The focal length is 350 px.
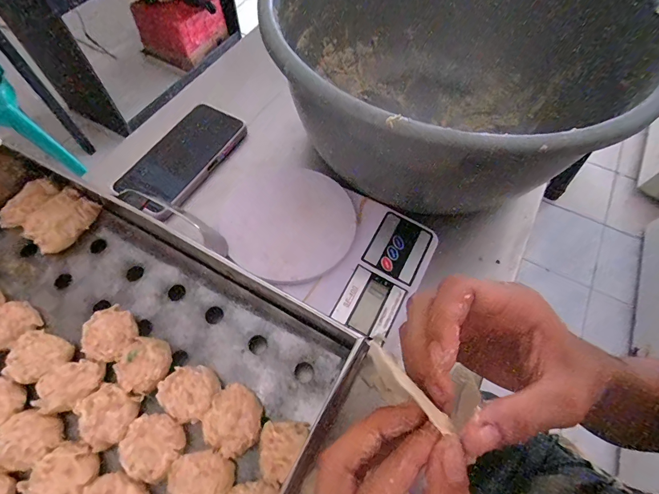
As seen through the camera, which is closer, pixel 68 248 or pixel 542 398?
pixel 542 398

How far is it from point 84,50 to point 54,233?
1.71 meters

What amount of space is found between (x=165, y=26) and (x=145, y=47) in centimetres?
16.8

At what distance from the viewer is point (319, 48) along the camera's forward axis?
455 millimetres

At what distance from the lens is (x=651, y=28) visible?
32.3cm

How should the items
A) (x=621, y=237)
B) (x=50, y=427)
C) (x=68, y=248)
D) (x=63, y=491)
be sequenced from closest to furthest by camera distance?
(x=63, y=491) < (x=50, y=427) < (x=68, y=248) < (x=621, y=237)

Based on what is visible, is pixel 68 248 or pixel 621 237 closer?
pixel 68 248

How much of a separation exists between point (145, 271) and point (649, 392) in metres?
0.50

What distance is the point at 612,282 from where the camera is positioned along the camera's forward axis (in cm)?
138.3

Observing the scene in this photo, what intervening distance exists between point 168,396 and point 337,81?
42.8 cm

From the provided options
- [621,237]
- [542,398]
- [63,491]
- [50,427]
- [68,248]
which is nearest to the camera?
[542,398]

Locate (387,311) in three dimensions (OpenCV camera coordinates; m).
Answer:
(0.055, 0.062, 0.336)

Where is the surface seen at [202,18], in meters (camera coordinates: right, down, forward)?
(-0.541, -0.976, 1.510)

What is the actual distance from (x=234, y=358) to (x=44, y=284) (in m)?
0.20

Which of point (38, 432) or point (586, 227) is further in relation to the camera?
point (586, 227)

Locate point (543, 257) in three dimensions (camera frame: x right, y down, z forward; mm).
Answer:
(884, 41, 1464)

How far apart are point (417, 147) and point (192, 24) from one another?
1.63 m

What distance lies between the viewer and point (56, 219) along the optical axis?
1.132 ft

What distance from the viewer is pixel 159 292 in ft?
1.10

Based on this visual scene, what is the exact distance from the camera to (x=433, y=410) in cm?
16.5

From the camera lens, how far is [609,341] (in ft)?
4.61

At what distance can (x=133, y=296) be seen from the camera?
0.33 meters

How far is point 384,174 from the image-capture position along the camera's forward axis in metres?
0.36
